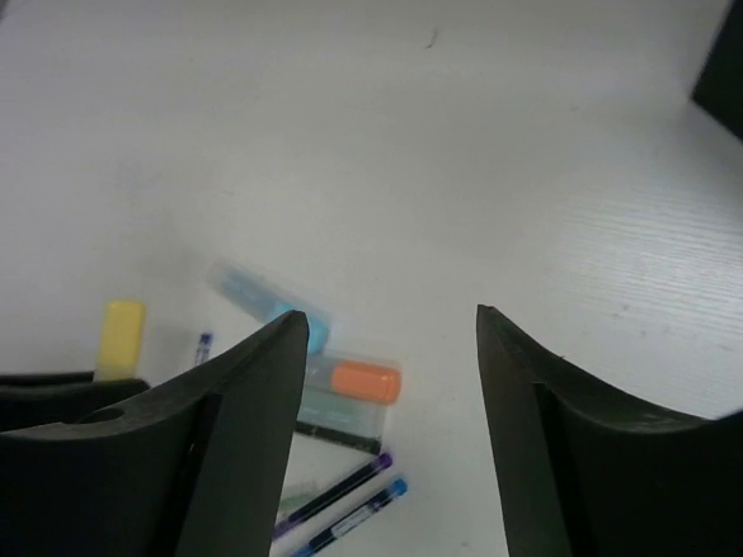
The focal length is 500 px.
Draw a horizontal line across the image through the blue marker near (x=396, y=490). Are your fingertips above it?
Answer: yes
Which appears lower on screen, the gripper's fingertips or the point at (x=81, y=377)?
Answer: the point at (x=81, y=377)
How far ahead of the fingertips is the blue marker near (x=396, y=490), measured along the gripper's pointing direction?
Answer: 1.0 cm
